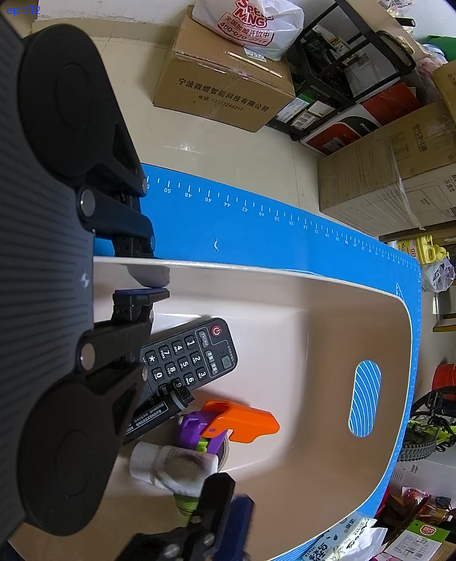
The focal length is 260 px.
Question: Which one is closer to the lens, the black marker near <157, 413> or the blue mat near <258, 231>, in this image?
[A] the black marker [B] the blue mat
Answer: A

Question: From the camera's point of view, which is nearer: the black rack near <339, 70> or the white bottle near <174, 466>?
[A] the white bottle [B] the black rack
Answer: A

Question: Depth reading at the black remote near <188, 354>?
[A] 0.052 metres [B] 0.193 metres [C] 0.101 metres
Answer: B

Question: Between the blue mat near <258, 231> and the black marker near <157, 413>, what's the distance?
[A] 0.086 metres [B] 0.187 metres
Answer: B

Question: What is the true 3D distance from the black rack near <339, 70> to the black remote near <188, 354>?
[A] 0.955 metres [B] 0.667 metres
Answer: A

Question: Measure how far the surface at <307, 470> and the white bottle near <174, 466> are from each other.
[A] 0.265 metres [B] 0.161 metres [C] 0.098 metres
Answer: B

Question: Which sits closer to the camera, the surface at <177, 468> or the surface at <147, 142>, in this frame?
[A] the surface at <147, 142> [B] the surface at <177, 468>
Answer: B

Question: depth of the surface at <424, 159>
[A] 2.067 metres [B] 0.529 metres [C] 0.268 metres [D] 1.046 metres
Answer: B

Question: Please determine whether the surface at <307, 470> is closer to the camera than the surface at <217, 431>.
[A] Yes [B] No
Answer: B

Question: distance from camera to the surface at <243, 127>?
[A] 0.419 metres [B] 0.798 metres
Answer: B

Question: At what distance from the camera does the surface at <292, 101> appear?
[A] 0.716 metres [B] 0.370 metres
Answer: A

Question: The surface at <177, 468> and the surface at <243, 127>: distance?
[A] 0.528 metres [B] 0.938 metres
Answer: B

